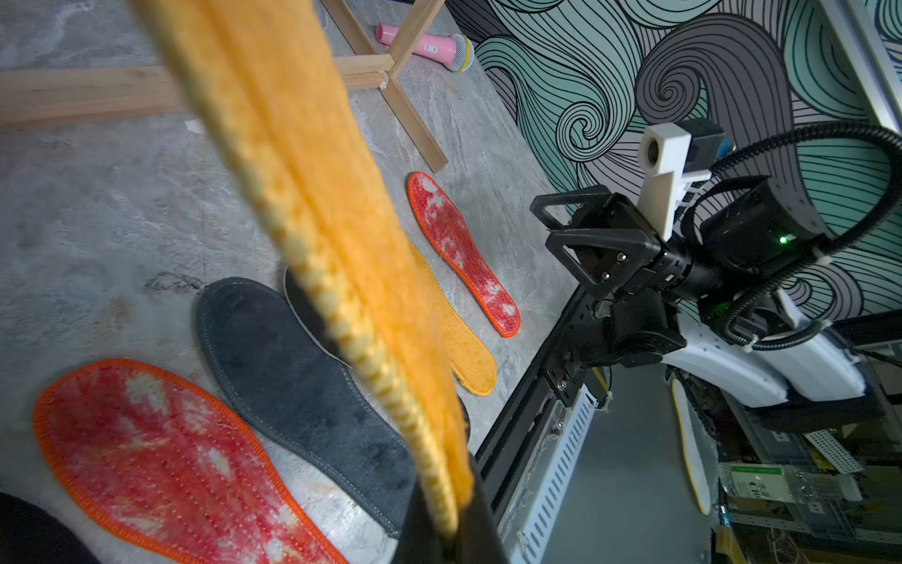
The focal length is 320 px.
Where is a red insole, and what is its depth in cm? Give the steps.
Location: (439, 218)
Edge pixels: (412, 174), (511, 336)
Size in pixels = sqrt((511 - 412)**2 + (336 - 174)**2) = 190 px
Real size ~ 24.0 cm
Distance = focal length * real size / size in pixels = 320 * 24.0 / 190 = 40.4 cm
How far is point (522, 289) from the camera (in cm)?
48.8
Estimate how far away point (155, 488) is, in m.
0.189
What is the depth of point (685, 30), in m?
0.515
